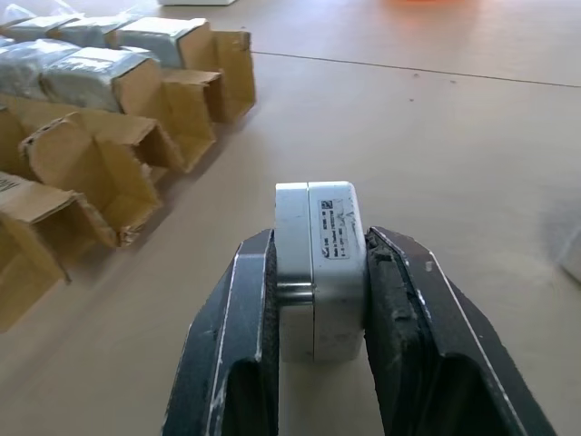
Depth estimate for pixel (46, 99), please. about 162mm
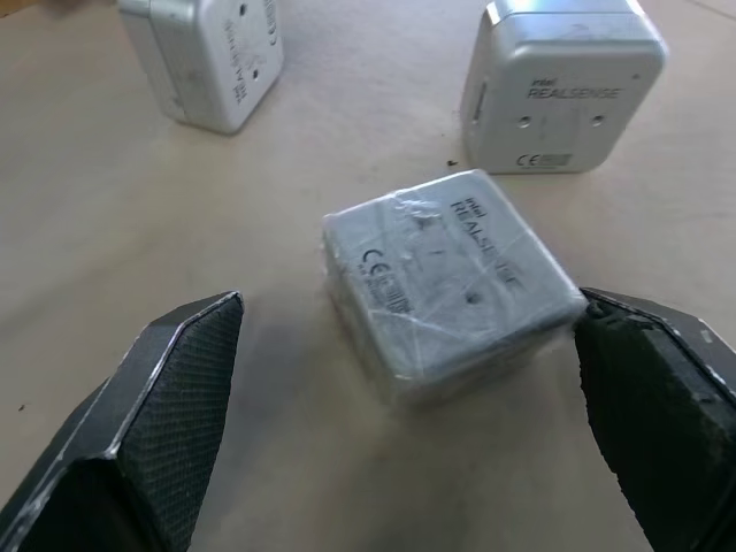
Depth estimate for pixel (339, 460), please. about 91mm
